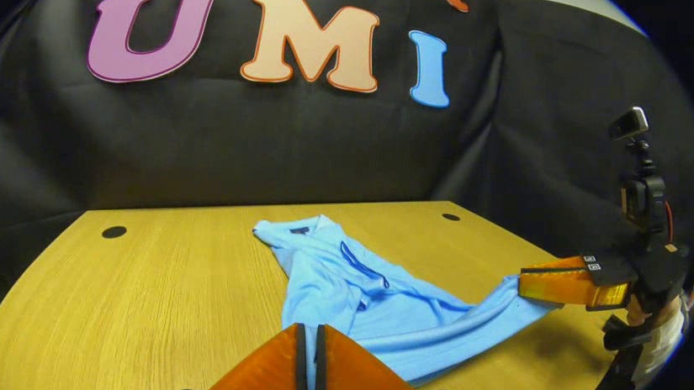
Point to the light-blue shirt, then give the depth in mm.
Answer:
(366, 303), 291 mm

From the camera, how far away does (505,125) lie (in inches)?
30.21

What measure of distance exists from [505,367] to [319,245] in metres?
0.327

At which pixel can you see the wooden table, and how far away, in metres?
(131, 315), 0.203 metres

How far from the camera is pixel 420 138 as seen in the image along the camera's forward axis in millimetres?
724

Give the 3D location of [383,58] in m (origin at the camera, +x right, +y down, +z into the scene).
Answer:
(0.101, -0.395, 0.599)

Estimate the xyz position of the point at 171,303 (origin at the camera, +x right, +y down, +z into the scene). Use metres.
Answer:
(-0.206, 0.143, 0.243)

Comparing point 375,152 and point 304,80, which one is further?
point 375,152

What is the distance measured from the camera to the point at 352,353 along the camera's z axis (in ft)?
0.341

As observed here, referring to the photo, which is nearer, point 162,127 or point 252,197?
point 162,127

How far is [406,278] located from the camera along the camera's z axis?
1.146ft

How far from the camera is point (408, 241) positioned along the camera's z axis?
505 millimetres

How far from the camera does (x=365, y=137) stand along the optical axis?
653 mm

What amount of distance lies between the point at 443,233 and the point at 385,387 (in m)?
0.530

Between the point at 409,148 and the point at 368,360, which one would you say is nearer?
the point at 368,360

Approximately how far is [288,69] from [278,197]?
1.101ft

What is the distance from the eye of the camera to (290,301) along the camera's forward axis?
0.272m

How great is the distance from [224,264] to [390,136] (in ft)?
1.731

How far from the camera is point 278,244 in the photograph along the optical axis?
407mm
